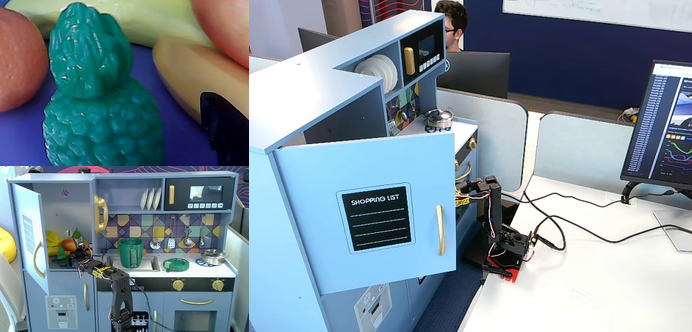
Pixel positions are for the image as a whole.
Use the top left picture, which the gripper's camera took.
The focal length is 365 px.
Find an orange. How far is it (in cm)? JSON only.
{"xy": [6, 59], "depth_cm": 15.5}
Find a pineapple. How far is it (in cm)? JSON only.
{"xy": [98, 96], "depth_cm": 10.7}
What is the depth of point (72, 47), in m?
0.10
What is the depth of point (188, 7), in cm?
21.0
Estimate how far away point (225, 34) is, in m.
0.15
